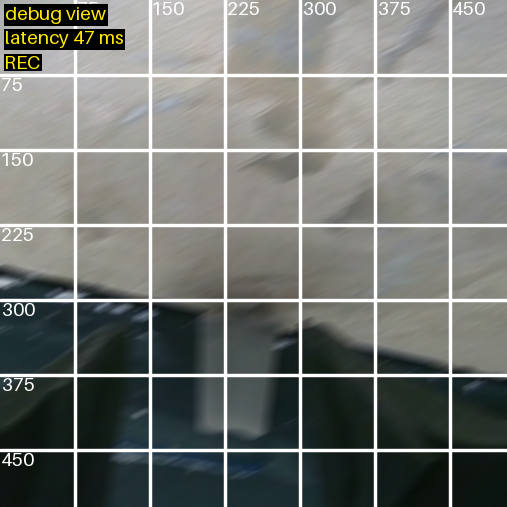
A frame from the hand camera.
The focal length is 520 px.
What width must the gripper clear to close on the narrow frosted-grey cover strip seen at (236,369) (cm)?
Around 2.4 centimetres.
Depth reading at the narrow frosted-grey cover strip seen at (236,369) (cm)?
Around 16.9 centimetres.
